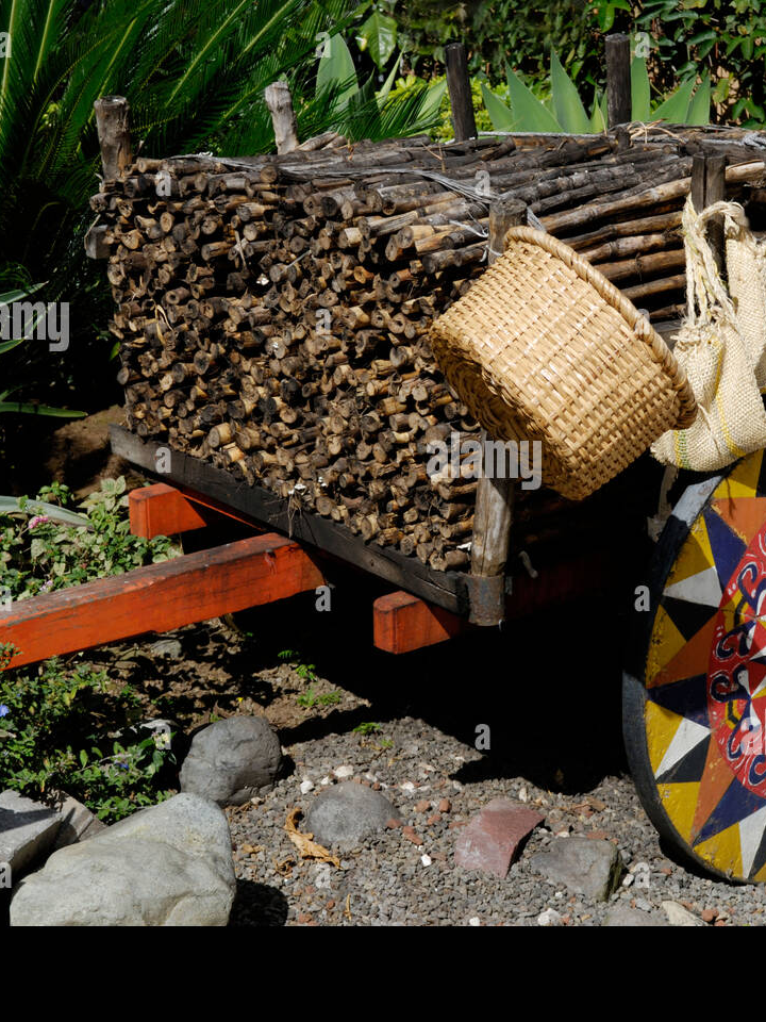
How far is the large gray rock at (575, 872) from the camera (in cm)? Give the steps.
Edge pixels: (531, 868), (619, 868)
Real size ≈ 21.9 cm
Apparent size = 619 - 531 = 88 px
Focal length ≈ 1350 px
Distance = focal length × real size / apparent size = 1350 × 21.9 / 88 = 336.0 cm
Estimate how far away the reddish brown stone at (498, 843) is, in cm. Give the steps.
Edge pixels: (516, 801), (470, 871)
Real size ≈ 21.4 cm
Apparent size = √((516 - 470)² + (871 - 801)²) = 84 px
Distance = focal length × real size / apparent size = 1350 × 21.4 / 84 = 343.9 cm
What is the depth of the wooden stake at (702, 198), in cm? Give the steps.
Edge pixels: (720, 153), (719, 270)
Real size ≈ 24.9 cm
Apparent size = √((720 - 719)² + (270 - 153)²) = 117 px
Distance = focal length × real size / apparent size = 1350 × 24.9 / 117 = 287.3 cm
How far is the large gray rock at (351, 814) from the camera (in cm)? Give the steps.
Edge pixels: (305, 815), (397, 815)
Real size ≈ 24.6 cm
Apparent size = 397 - 305 = 92 px
Distance = focal length × real size / apparent size = 1350 × 24.6 / 92 = 361.0 cm
